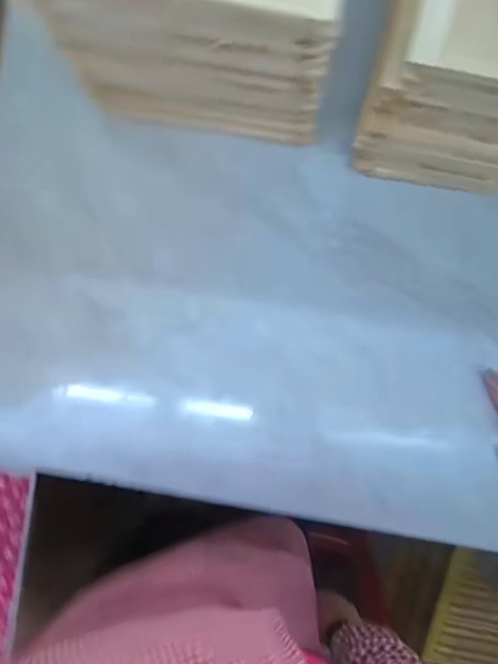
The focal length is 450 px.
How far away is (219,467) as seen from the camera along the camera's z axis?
0.553 meters

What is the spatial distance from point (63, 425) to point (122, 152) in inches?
12.44

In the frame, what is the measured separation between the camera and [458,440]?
508 millimetres

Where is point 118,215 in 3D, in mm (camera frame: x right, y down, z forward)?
(-146, -129, 549)

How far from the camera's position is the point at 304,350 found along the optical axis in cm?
54.2

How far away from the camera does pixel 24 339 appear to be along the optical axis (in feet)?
1.773

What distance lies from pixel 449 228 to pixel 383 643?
466 mm

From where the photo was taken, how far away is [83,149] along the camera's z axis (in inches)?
21.07

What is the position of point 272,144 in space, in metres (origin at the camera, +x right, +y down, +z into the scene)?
(0.029, -0.200, 0.518)

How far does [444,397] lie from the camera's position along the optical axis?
509 mm

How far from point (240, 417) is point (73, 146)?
0.356 meters

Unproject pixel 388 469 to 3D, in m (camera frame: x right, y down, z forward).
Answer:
(0.171, 0.169, 0.521)

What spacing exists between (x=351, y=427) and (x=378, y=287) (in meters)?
0.170

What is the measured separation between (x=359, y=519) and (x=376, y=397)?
15.0cm

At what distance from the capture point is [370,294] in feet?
1.715

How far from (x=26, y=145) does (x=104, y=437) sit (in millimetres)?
331

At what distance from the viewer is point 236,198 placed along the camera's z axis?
0.531 m

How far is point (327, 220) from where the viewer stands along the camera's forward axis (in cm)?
52.1
